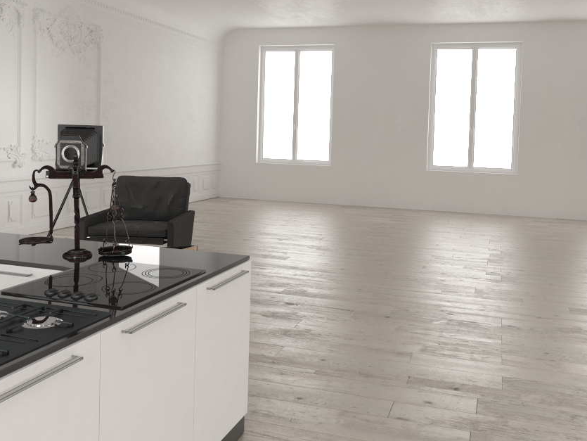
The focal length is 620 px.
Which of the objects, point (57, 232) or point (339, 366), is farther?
point (57, 232)

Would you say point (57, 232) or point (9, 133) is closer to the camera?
point (9, 133)

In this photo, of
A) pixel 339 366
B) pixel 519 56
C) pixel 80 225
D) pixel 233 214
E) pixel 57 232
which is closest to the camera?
pixel 339 366

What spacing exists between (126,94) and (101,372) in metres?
9.20

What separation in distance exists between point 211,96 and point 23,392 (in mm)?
12383

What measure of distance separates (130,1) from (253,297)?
6695mm

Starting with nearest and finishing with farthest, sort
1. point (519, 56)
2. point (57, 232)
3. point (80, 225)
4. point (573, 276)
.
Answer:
point (80, 225)
point (573, 276)
point (57, 232)
point (519, 56)

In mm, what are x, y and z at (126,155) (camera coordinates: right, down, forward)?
(-2873, -1126, 10672)

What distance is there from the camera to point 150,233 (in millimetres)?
6242

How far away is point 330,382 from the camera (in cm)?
386

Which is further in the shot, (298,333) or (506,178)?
(506,178)

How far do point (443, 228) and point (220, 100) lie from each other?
6223mm

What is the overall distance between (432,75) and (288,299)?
27.6 feet

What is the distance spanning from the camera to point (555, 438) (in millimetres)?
3220

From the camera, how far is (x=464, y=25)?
12170mm

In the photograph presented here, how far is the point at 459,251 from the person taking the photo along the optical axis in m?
8.29

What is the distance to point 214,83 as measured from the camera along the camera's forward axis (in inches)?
538

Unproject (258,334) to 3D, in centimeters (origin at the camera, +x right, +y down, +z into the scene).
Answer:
(-26, 84, 471)

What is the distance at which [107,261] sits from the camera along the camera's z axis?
2.84 metres

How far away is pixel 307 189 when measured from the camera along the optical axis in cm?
1365

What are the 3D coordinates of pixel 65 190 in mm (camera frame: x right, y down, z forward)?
(-3375, -443, 9278)

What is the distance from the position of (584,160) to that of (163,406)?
11.4 m

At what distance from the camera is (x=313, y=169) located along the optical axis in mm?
13549
